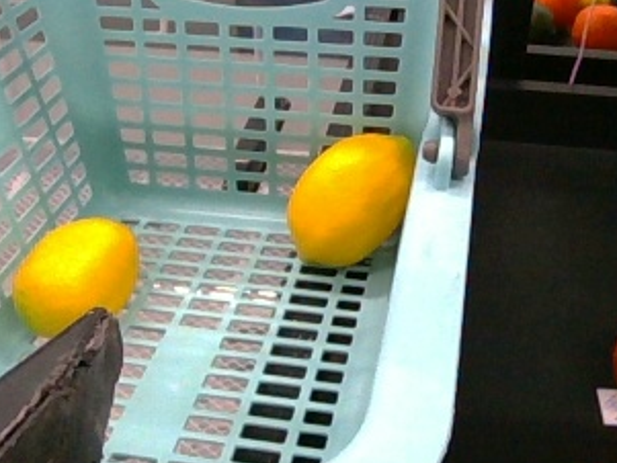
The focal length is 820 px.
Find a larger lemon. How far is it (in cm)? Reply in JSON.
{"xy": [78, 269], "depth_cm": 41.5}
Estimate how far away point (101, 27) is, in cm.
49.0
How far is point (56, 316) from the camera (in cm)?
40.8
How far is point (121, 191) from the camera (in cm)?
53.5
